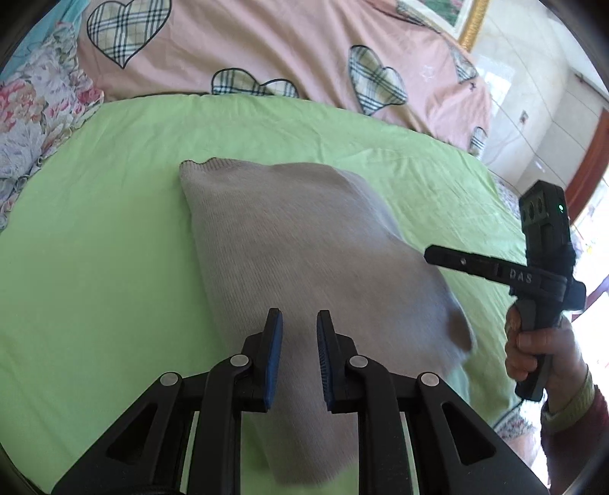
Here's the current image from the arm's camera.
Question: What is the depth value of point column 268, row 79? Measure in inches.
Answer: ~15.6 in.

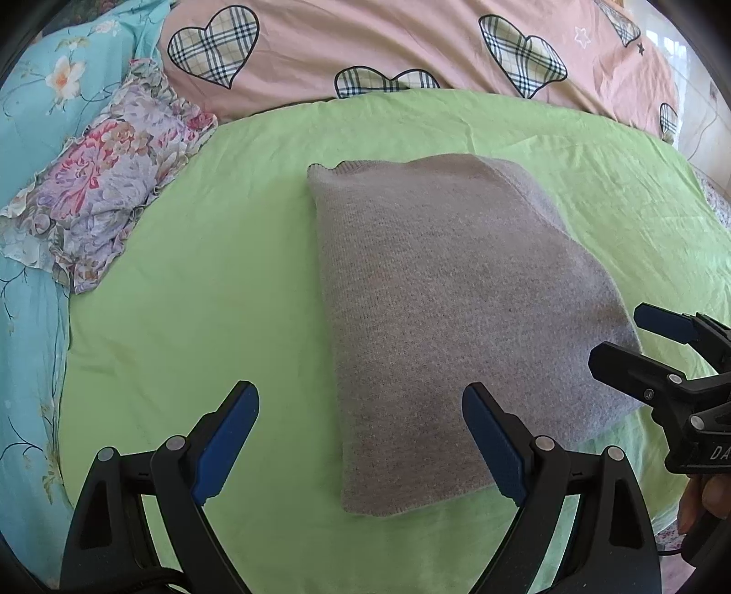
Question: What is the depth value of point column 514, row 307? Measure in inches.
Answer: ~5.8 in.

